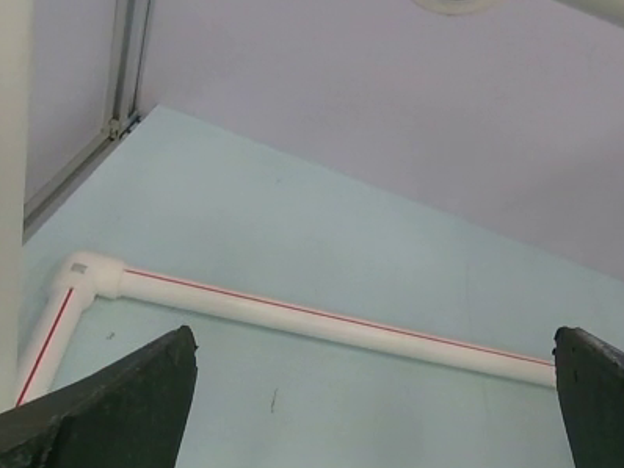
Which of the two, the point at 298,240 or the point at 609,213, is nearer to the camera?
the point at 298,240

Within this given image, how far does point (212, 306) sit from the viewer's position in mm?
549

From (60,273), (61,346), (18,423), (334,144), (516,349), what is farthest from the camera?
(334,144)

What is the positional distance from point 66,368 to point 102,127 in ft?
1.328

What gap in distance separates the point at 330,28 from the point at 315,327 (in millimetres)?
354

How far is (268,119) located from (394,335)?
0.346m

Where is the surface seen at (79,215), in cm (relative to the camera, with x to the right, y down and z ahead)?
(-21.8, -1.7, 60.7)

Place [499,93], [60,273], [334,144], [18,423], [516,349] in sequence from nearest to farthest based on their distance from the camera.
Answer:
[18,423]
[60,273]
[516,349]
[499,93]
[334,144]

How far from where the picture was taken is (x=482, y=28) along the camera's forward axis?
26.79 inches

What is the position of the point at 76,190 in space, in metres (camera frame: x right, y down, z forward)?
(-0.233, -0.042, 0.641)

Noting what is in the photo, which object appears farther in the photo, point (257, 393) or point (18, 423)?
point (257, 393)

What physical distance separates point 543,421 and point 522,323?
0.139 metres

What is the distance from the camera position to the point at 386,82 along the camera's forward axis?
2.413ft

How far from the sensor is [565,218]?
78.5cm

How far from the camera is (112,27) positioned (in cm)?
72.8

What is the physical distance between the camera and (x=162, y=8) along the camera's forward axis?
741 millimetres

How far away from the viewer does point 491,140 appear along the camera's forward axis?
749 millimetres

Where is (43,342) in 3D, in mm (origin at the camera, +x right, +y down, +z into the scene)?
(-196, 80, 469)

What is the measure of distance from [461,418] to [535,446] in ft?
0.247

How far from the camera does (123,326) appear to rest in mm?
512

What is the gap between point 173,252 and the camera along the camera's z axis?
604mm

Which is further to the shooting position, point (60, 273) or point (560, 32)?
point (560, 32)

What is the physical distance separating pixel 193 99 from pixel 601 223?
552 millimetres
